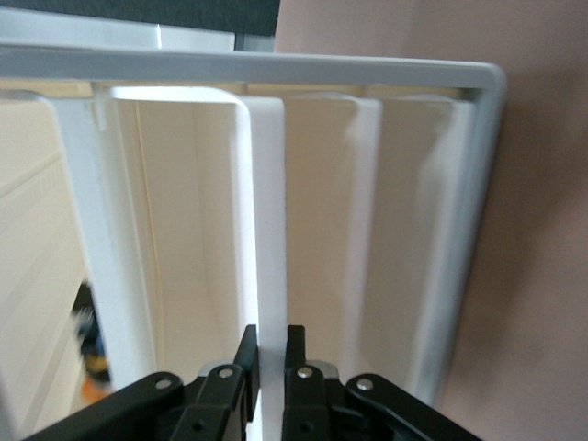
**Question:** I need to know: is the spot at 25,423 over 30cm from the camera? (yes/no)
**Answer:** No.

**Question:** I need to know: is the spot at 483,20 over 40cm from the camera? (yes/no)
**Answer:** No.

**Question:** I need to know: is the spot at 129,288 over 7cm from the camera? (yes/no)
**Answer:** Yes.

**Question:** I need to know: is the spot at 381,345 over 40cm from the camera? (yes/no)
**Answer:** No.

**Question:** I need to know: is the spot at 504,201 over 41cm from the camera? (yes/no)
**Answer:** No.

